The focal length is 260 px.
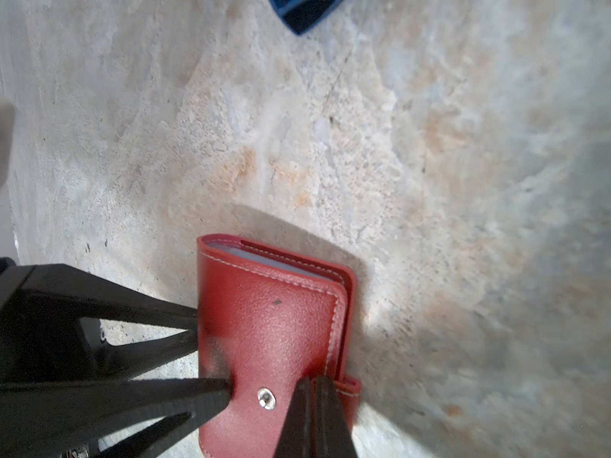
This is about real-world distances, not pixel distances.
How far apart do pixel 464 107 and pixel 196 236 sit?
0.137 metres

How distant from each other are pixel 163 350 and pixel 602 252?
7.30 inches

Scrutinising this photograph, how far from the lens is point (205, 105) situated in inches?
5.26

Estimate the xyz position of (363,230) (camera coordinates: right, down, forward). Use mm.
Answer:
(21, 1, 90)

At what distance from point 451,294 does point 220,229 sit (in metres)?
0.109

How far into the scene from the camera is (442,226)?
0.245 ft

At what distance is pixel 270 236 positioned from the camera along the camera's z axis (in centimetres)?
11.6

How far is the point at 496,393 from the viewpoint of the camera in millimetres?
69

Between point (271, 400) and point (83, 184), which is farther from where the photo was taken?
point (83, 184)

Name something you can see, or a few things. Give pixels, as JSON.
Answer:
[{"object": "blue stand", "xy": [301, 12]}]

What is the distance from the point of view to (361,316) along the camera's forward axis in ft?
0.304

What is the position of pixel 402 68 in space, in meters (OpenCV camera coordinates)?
(0.029, -0.044, 0.078)

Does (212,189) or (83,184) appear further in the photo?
(83,184)

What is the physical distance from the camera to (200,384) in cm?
10.4

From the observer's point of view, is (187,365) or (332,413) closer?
(332,413)

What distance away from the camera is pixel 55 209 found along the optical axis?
12.23 inches

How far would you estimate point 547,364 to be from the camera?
0.062 meters

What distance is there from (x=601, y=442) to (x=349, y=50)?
122 mm
